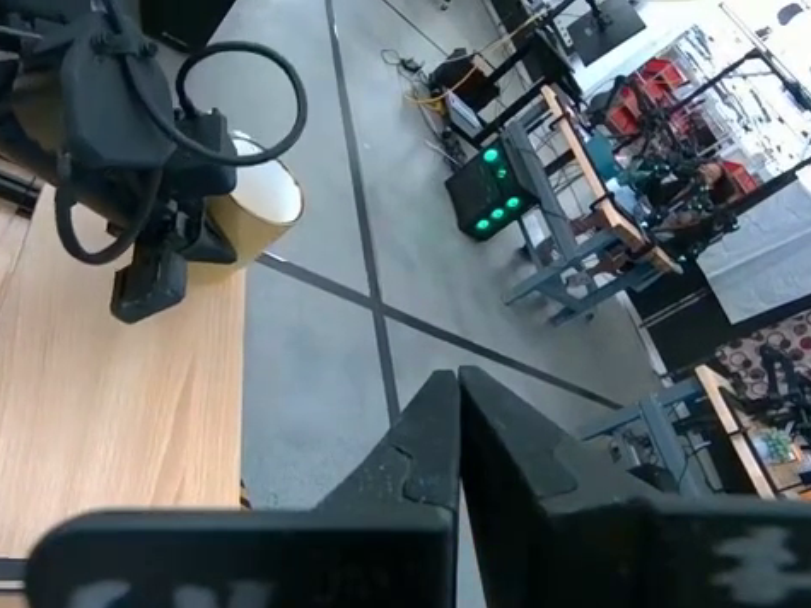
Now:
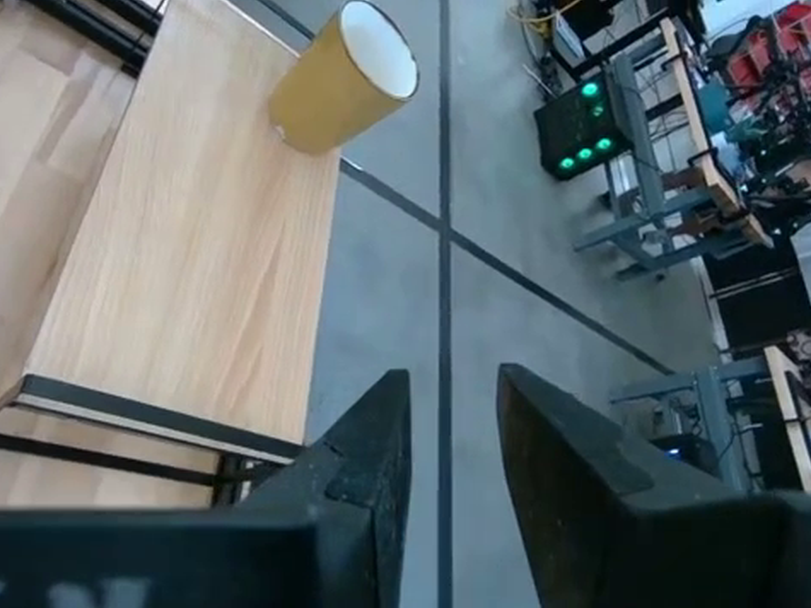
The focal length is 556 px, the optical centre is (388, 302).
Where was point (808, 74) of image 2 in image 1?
[678, 116]
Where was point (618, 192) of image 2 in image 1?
[535, 243]
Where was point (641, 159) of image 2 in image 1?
[548, 211]
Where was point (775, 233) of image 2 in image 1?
[681, 259]
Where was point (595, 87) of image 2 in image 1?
[495, 153]
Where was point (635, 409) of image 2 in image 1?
[593, 447]
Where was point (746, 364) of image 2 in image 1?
[684, 386]
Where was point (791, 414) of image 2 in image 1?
[732, 426]
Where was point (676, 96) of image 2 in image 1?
[568, 151]
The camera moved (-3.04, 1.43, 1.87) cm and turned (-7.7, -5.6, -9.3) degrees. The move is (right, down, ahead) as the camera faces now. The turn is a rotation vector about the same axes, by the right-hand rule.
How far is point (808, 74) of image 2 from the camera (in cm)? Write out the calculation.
Match in image 1: (678, 116)
Lens distortion: small
Corrected for the turn = (678, 116) rotated by (7.7, 5.6, 9.3) degrees = (806, 75)
Shift in x = 806 − 808 = -2 px, too small to triangulate
Depth ≈ 335.8 cm
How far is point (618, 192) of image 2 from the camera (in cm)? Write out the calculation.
Match in image 1: (535, 243)
Lens distortion: small
Corrected for the turn = (535, 243) rotated by (7.7, 5.6, 9.3) degrees = (613, 194)
Shift in x = 613 − 618 = -5 px, too small to triangulate
Depth ≈ 337.0 cm
